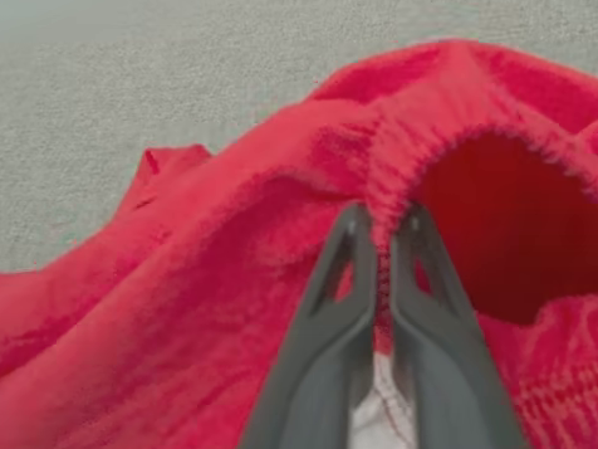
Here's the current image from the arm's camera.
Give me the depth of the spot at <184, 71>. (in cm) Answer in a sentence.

The distance between the lens and the spot at <184, 71> is 31.8 cm.

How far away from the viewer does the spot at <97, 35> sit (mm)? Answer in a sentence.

The camera is separated from the spot at <97, 35> by 388 mm.

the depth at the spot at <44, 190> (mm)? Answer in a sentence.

Along the camera's viewing axis, the spot at <44, 190> is 293 mm out.

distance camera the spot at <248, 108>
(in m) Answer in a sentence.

In this image, the depth of the spot at <248, 108> is roughly 0.272 m.

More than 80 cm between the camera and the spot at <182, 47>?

nope

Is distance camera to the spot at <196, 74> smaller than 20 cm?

nope

